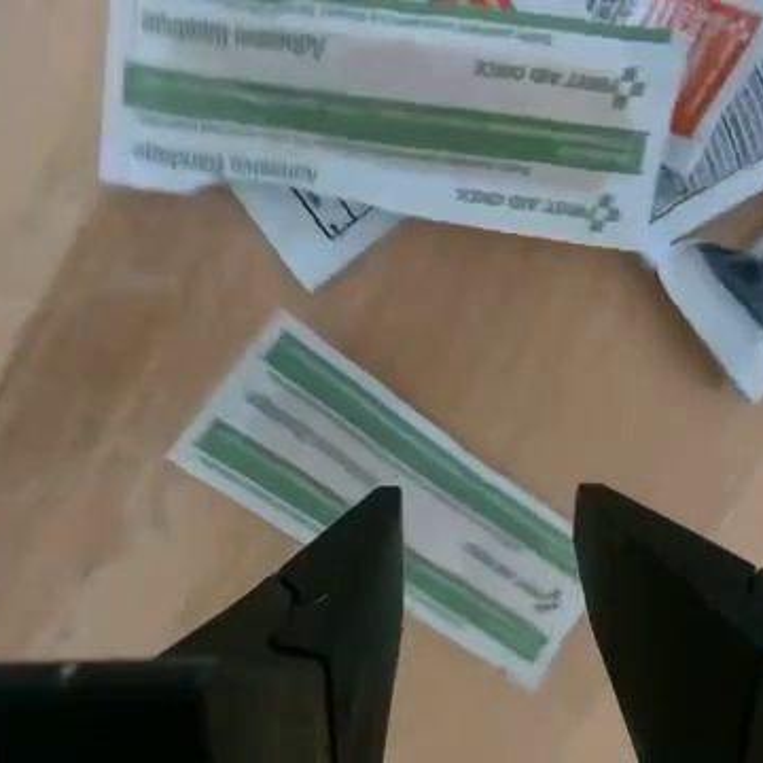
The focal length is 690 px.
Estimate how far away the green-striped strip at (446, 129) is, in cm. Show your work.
Actual size ≈ 8.2 cm
Edges: (125, 86), (640, 155)
Size in the image = sqrt((640 - 125)^2 + (155 - 86)^2) = 520 px
Depth = focal length * actual size / size in the image = 690 * 8.2 / 520 = 10.9 cm
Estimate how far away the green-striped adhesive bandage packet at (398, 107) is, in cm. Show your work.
Actual size ≈ 8.8 cm
Edges: (107, 70), (664, 142)
Size in the image = sqrt((664 - 107)^2 + (142 - 70)^2) = 562 px
Depth = focal length * actual size / size in the image = 690 * 8.8 / 562 = 10.8 cm
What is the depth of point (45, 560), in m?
0.119
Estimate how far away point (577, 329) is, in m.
0.128
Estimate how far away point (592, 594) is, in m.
0.098
